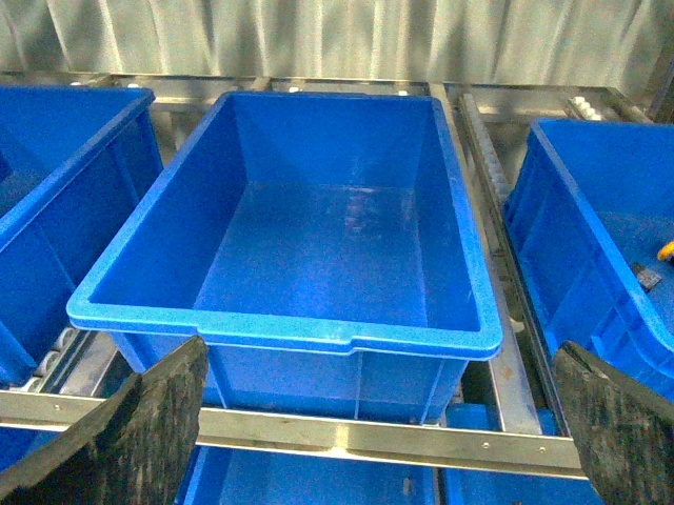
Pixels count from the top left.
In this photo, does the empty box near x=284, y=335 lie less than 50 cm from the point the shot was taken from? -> Yes.
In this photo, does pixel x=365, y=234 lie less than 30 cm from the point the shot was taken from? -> No.
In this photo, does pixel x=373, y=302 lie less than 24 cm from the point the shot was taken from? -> No.
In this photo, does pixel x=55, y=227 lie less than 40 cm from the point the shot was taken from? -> No.
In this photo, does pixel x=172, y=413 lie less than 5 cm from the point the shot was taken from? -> No.
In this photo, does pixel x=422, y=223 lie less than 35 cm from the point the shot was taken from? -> No.
